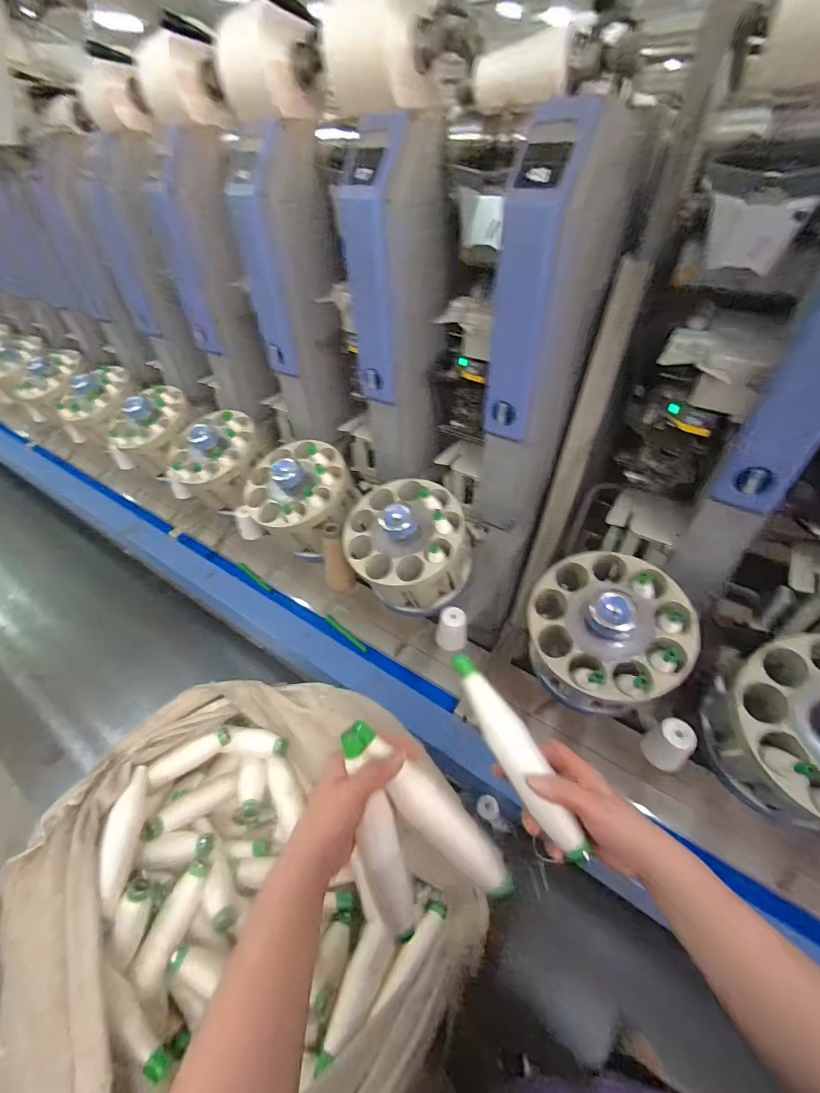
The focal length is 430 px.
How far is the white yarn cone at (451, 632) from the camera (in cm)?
85.3
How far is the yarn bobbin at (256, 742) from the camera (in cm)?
63.8
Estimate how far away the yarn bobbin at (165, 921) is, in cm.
49.1
